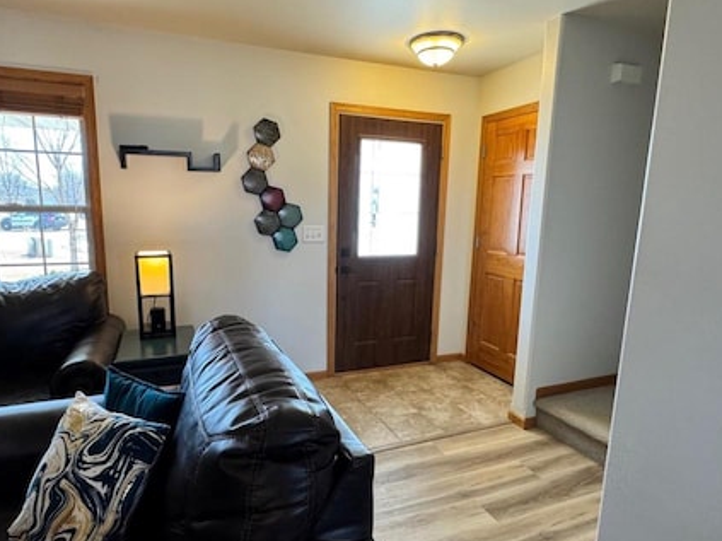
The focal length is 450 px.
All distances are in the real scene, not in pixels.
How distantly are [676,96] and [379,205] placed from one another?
2500 millimetres

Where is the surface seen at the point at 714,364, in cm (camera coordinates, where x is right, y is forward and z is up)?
(87, 116, -23)

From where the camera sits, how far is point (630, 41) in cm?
283

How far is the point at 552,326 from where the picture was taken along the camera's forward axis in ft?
9.62

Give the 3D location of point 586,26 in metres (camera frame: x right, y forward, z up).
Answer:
(1.26, 2.66, 1.37)

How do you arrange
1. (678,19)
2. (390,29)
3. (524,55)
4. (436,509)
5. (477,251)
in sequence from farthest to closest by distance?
(477,251)
(524,55)
(390,29)
(436,509)
(678,19)

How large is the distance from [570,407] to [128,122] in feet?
10.8

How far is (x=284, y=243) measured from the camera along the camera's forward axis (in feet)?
10.7

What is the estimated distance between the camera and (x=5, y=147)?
2560 mm

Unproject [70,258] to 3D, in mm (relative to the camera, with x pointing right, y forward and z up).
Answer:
(-1864, 2774, 73)

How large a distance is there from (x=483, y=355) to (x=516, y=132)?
1.80 metres

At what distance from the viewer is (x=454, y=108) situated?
12.2 feet

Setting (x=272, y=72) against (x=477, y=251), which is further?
(x=477, y=251)

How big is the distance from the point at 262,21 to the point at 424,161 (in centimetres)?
165

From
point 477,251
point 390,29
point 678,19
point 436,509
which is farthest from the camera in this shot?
point 477,251

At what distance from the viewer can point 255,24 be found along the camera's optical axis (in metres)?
2.65

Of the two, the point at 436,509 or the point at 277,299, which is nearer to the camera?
the point at 436,509

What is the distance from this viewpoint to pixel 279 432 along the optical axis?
2.88ft

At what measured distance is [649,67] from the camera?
9.54ft

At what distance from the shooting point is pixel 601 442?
2.54 metres

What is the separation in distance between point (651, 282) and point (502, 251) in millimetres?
2284

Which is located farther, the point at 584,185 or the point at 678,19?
the point at 584,185

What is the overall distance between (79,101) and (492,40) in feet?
8.46
